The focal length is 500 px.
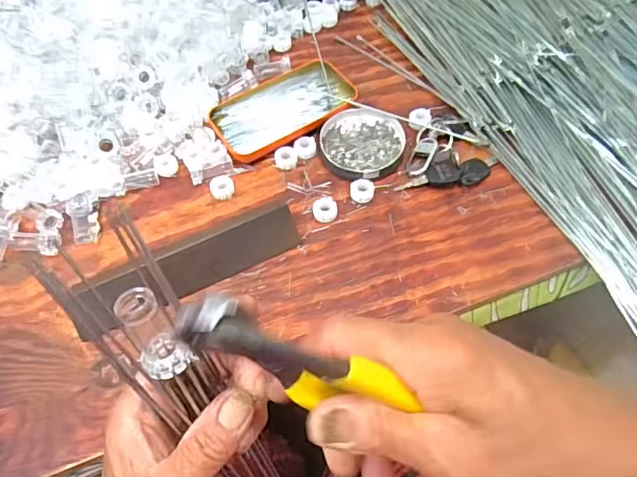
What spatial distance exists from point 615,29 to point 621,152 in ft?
0.420

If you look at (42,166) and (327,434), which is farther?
(42,166)

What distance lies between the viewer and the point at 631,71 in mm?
466

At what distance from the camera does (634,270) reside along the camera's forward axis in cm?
41.5

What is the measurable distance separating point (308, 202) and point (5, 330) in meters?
0.275

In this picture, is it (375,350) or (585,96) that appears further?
(585,96)

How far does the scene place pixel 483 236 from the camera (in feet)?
1.431

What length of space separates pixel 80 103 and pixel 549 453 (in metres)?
0.487

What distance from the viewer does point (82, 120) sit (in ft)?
1.595

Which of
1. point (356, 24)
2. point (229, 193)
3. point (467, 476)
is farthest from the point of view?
point (356, 24)

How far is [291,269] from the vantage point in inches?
16.80

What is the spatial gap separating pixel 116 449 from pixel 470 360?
169 mm

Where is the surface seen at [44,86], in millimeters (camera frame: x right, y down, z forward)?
(-265, -147, 481)

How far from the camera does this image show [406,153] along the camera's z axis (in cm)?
49.0

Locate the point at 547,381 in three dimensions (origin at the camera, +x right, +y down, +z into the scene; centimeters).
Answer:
(8.9, 5.5, 19.2)

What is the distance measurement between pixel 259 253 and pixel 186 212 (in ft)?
0.276

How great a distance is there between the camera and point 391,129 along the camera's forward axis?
0.495m

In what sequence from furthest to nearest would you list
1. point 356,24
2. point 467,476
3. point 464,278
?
point 356,24 → point 464,278 → point 467,476

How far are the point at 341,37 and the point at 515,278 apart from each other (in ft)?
1.127

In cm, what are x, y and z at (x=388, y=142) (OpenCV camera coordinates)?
(6.8, -9.4, 48.5)

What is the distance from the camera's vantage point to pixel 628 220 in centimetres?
43.5

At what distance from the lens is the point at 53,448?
36.3 cm

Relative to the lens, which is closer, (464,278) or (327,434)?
(327,434)
